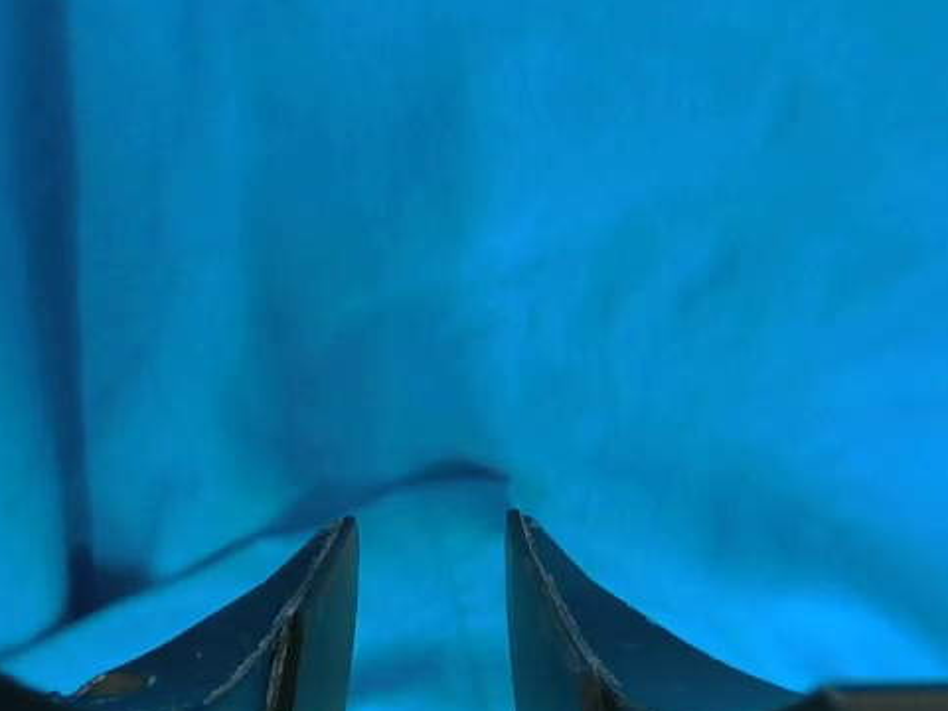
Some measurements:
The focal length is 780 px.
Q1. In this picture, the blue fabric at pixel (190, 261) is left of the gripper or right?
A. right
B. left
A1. B

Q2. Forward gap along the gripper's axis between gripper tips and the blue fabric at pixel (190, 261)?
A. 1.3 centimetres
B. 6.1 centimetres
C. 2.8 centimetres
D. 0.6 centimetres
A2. C

